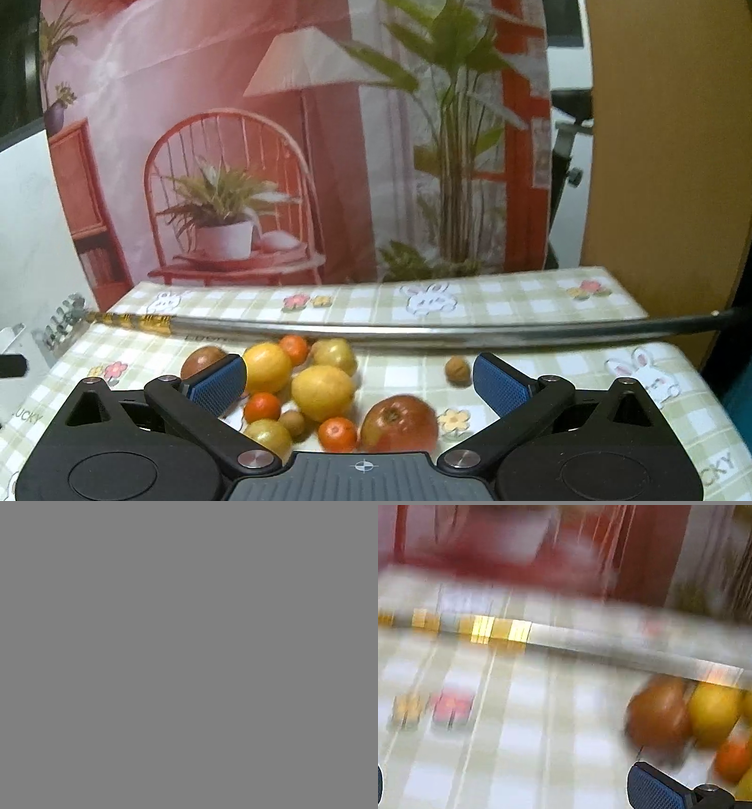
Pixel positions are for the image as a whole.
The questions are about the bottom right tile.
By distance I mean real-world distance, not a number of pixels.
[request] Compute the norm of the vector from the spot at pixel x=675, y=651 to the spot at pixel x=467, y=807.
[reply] I get 33.4 centimeters.
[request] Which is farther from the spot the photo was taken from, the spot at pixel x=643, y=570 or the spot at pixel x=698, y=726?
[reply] That would be the spot at pixel x=643, y=570.
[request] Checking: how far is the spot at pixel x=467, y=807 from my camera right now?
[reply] Looks like 26.4 centimeters.
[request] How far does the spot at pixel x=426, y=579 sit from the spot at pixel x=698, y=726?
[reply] Estimated: 42.8 centimeters.
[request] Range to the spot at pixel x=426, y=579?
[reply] Approximately 53.7 centimeters.
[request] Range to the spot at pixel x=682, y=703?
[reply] Roughly 31.9 centimeters.
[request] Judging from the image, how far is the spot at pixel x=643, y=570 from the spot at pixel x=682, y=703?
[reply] It comes to 46.2 centimeters.
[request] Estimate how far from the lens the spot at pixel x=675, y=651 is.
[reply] It's roughly 48.7 centimeters from the lens.
